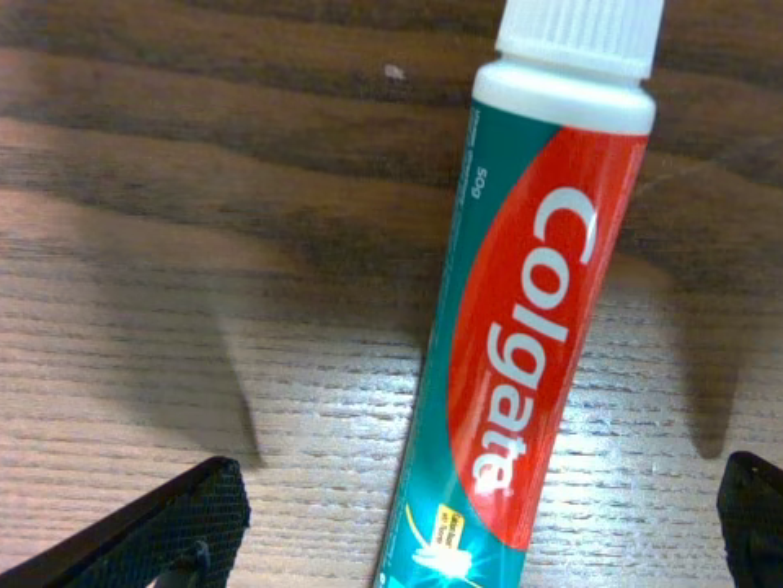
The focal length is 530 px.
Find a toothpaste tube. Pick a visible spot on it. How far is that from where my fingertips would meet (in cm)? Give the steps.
Where the fingertips would meet: at (463, 483), depth: about 9.5 cm
Toothpaste tube: at (560, 121), depth: about 5.6 cm
Ahead = object depth - fingertip depth = 5.6 - 9.5 = -3.9 cm
Right of the fingertips: about 1.1 cm
Down from the fingertips: about -5.2 cm
Distance = sqrt(ahead^2 + right^2 + down^2) = sqrt((-3.9)^2 + 1.1^2 + (-5.2)^2) = 6.6 cm
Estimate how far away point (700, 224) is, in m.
0.082
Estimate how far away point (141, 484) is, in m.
0.104
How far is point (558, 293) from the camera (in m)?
0.064
